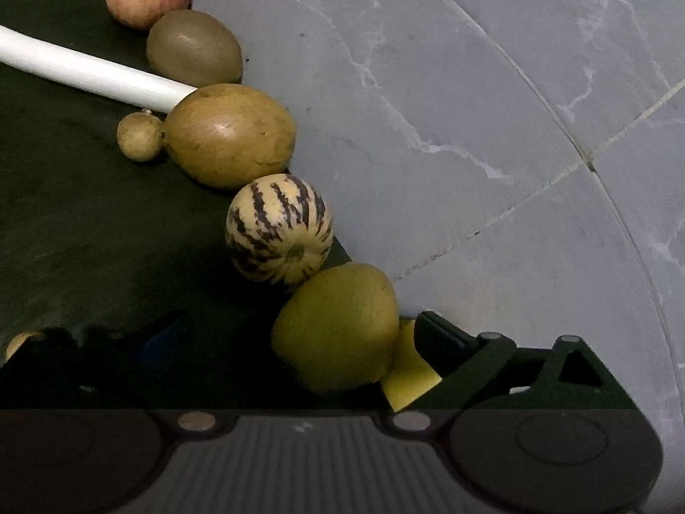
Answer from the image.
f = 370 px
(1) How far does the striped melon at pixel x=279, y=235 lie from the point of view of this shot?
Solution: 14.9 cm
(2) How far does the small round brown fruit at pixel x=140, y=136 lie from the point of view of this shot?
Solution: 17.0 cm
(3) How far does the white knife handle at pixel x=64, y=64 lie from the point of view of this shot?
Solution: 16.7 cm
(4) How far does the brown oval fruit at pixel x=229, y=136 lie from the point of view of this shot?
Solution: 16.3 cm
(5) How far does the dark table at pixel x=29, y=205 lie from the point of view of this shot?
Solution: 14.6 cm
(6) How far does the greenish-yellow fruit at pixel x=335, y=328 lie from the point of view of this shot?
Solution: 13.7 cm
